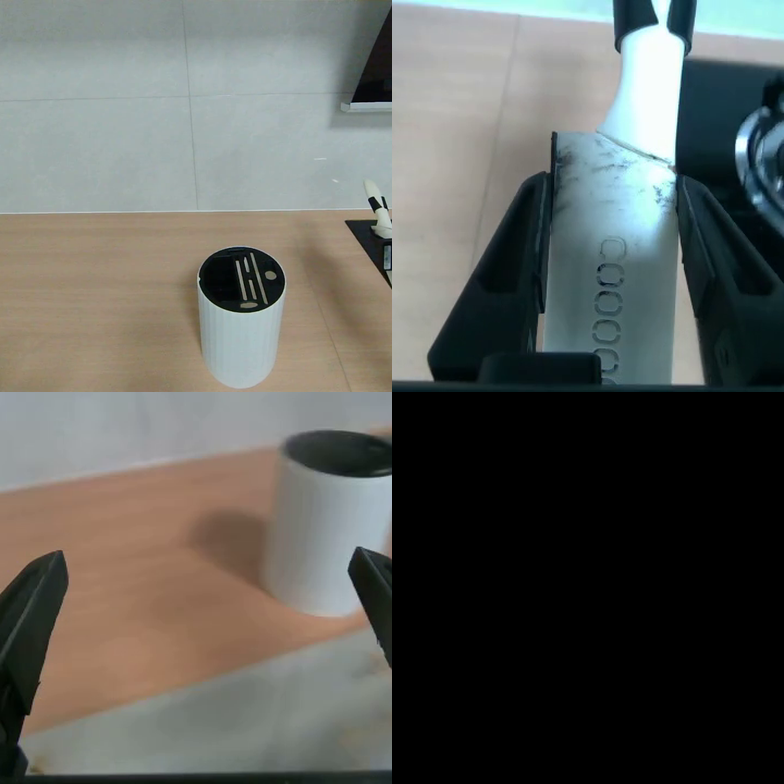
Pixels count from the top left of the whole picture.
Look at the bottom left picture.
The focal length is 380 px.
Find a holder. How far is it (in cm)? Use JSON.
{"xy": [336, 528], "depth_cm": 41.7}
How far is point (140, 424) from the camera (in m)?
0.84
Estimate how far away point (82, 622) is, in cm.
50.3
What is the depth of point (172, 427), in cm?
86.8
